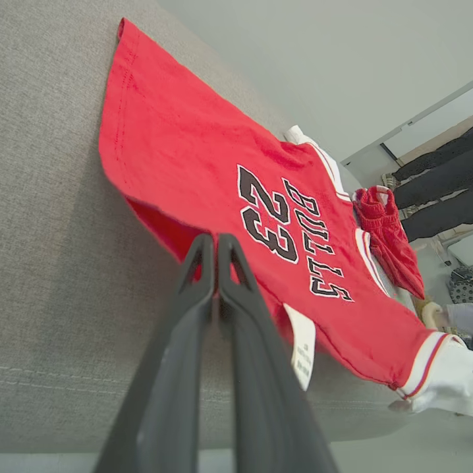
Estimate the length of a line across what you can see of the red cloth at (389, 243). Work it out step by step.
True size ≈ 17.6 cm
Endpoints: (369, 188), (407, 290)
Size in pixels = √((407 - 369)² + (290 - 188)²) = 109 px
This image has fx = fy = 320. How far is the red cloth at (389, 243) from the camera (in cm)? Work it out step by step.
Depth = focal length · true size / size in pixels = 320 · 17.6 / 109 = 51.7 cm
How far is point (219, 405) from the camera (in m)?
0.248
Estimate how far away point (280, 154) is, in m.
0.381
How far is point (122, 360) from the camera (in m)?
0.202
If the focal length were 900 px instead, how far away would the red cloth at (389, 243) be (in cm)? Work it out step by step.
Depth = focal length · true size / size in pixels = 900 · 17.6 / 109 = 145.3 cm
